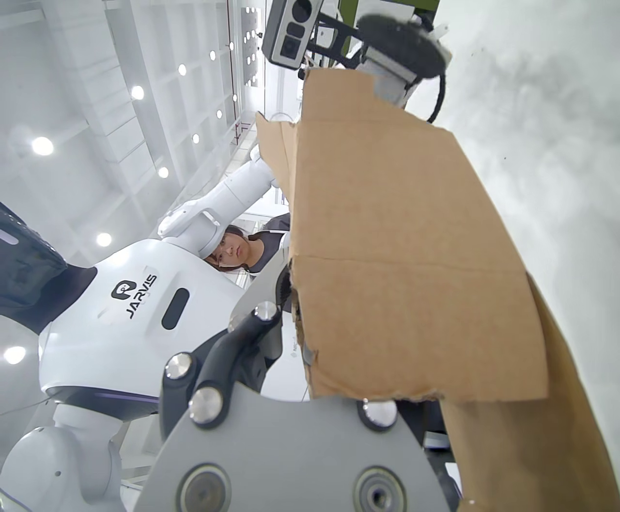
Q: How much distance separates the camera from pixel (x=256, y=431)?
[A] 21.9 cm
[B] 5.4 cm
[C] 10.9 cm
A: B
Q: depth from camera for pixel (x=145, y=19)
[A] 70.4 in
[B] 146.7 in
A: B
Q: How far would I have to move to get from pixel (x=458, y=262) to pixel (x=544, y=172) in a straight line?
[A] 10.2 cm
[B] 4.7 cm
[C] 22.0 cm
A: C
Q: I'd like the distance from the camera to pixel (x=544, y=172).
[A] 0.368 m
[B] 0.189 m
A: B
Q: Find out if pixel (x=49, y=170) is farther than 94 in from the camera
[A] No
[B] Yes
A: B
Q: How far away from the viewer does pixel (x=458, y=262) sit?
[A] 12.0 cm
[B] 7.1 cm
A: B
